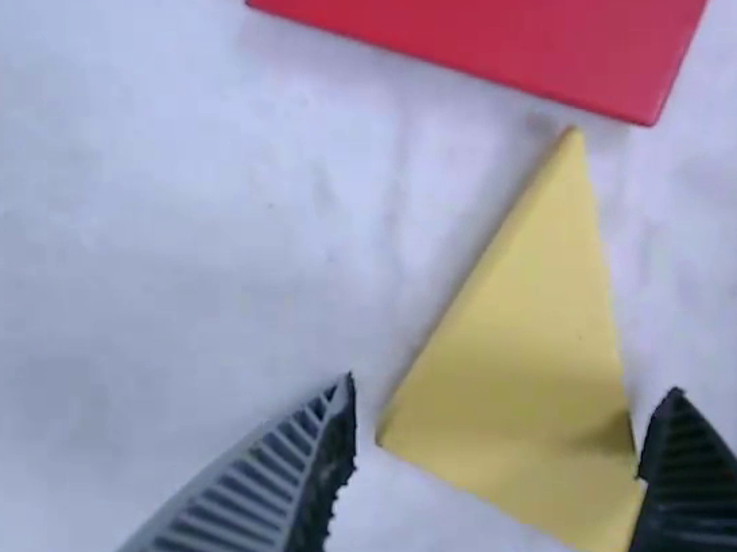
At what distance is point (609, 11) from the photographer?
0.098 meters

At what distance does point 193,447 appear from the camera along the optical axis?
133 mm

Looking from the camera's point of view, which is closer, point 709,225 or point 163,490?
point 709,225

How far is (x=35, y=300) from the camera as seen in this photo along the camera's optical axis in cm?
12.6

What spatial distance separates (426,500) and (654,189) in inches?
3.14

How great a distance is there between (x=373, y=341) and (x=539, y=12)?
6.7 centimetres

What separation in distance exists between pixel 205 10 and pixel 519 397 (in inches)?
3.61

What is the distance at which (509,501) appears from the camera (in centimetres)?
12.7

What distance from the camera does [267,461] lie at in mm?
97

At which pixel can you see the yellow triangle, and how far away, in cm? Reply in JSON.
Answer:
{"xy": [532, 357], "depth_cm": 11.6}

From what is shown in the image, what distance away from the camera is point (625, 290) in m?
0.117

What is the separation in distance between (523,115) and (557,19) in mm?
17

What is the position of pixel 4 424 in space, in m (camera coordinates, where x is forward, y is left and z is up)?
(0.134, 0.079, -0.032)

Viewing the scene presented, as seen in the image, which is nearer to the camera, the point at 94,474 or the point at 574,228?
the point at 574,228

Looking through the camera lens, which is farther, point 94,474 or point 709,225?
point 94,474

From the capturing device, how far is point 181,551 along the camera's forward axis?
82 millimetres

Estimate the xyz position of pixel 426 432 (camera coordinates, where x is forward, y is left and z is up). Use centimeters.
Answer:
(12.4, -1.2, -3.2)

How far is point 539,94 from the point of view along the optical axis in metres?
0.103
